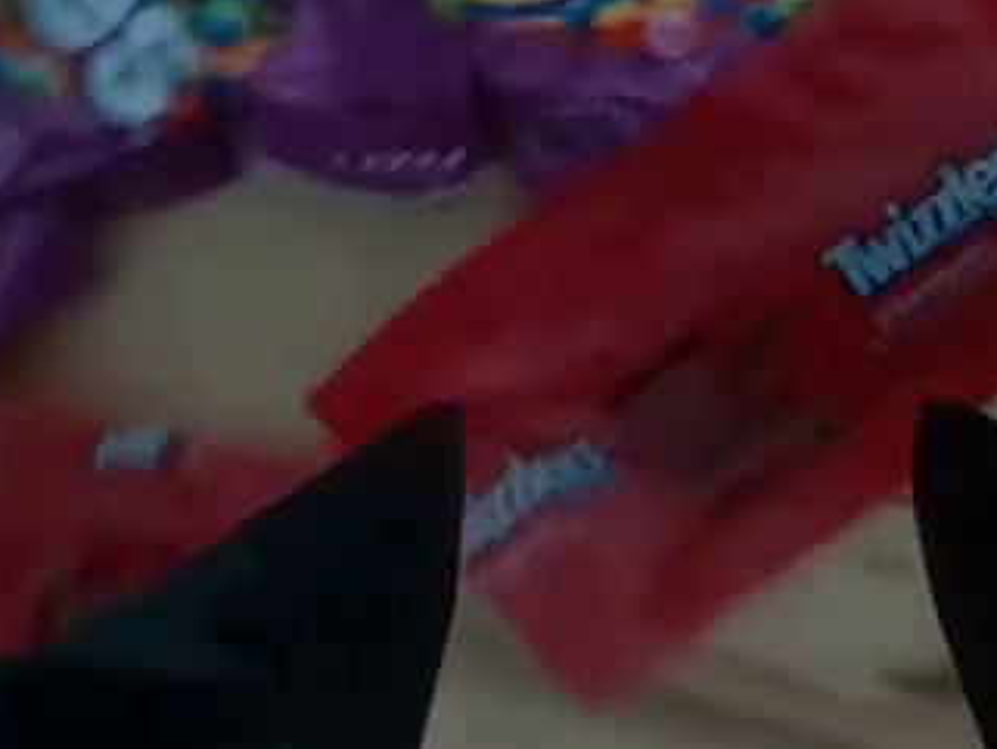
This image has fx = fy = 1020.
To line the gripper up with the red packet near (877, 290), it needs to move 2.2 cm right.
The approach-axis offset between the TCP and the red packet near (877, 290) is 0.6 cm.
